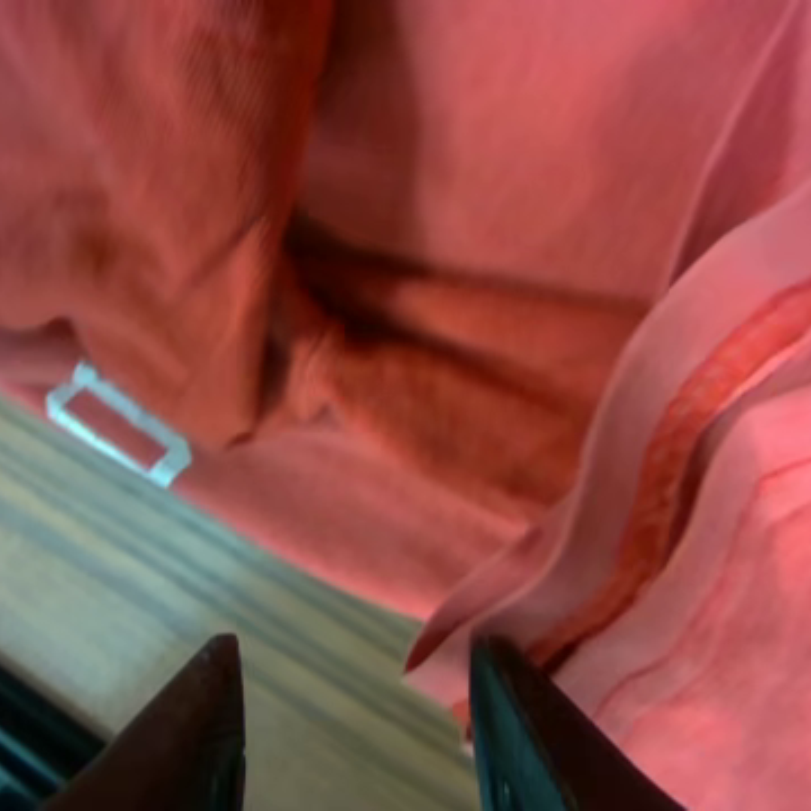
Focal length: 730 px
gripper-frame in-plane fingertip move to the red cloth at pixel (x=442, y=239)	1 cm right, 5 cm up
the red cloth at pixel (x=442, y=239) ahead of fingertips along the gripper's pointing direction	4 cm
